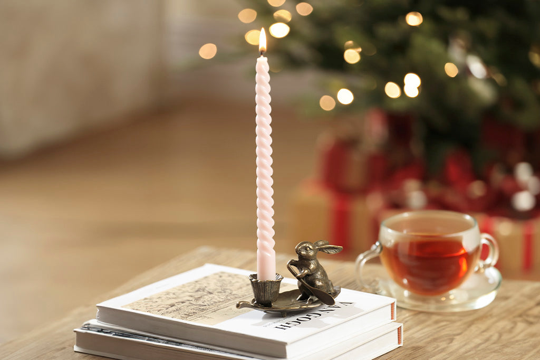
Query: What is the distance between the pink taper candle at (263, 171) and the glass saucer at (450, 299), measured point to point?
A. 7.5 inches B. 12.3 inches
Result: B
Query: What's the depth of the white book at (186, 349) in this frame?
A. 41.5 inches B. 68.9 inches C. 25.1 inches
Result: A
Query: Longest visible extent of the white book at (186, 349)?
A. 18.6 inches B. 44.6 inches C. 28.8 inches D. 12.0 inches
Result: D
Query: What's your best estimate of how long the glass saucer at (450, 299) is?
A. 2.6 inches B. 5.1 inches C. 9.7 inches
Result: B
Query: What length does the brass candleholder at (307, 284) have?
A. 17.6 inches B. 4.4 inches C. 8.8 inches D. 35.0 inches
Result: B
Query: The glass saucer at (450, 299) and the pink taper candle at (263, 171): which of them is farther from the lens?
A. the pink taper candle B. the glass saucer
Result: B
